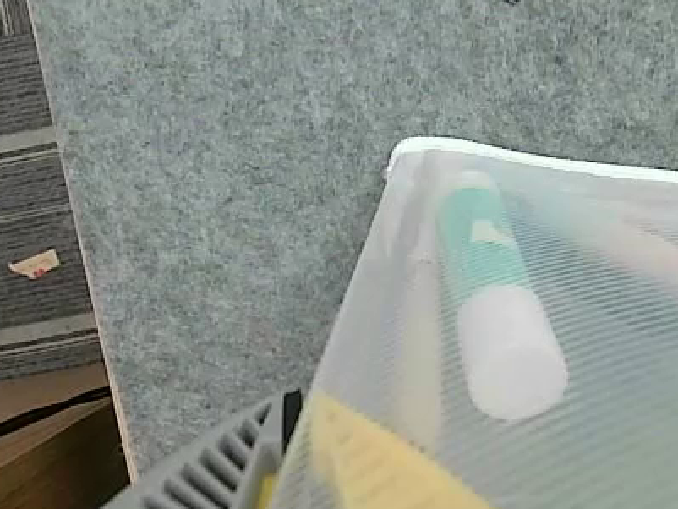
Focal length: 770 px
Seen from the camera, pixel [44, 156] lies at a depth of 1086 mm.
The 3D distance between pixel [66, 459] and pixel [396, 19] comes to 331 mm.
Straight-line distance, pixel [234, 298] to pixel [298, 122]: 61 mm.
Between pixel [234, 298] and pixel [66, 459], the one that comes first in depth is pixel [234, 298].
The distance from pixel [244, 124] to pixel [44, 156] is 919 mm.
The depth of pixel [298, 122] is 254 mm.
